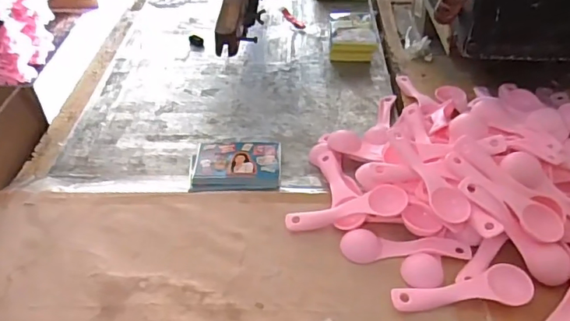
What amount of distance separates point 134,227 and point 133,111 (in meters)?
0.209

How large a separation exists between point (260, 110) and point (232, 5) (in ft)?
0.432

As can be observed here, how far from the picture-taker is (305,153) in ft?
1.863

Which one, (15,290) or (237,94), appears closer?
(15,290)

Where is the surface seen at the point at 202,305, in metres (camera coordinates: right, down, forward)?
(-0.068, 0.119, 0.411)

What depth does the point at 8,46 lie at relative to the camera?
2.275 m

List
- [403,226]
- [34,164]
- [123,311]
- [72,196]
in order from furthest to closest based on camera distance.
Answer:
[34,164]
[72,196]
[403,226]
[123,311]

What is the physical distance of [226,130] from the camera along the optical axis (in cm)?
60.2

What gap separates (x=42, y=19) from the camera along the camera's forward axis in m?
2.517

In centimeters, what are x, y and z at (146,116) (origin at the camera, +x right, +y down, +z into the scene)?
(-17.5, -5.5, 62.7)

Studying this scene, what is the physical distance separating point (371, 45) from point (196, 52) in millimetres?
259

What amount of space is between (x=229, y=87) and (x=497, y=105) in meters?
0.337

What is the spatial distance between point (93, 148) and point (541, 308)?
0.484m

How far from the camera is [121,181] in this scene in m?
0.538

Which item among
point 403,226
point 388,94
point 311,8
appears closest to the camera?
point 403,226

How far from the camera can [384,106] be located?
0.618 metres

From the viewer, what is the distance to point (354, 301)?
41.3 centimetres

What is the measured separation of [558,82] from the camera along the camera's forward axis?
67.6 cm

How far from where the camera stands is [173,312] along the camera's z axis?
407 mm

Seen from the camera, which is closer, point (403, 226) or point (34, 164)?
point (403, 226)

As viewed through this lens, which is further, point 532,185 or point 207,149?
point 207,149

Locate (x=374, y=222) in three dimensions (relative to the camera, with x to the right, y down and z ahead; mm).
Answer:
(83, 57, 460)

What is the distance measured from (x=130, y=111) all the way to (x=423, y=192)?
38.5cm
